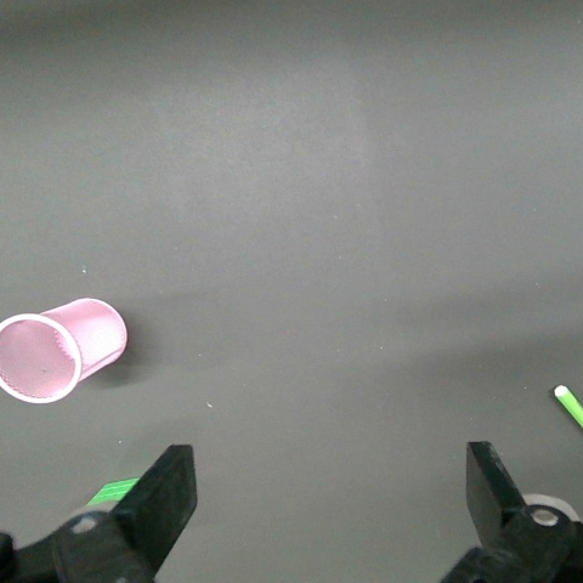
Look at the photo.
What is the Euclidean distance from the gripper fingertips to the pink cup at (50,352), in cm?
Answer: 43.8 centimeters.
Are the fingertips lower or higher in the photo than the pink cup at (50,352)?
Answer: Lower.
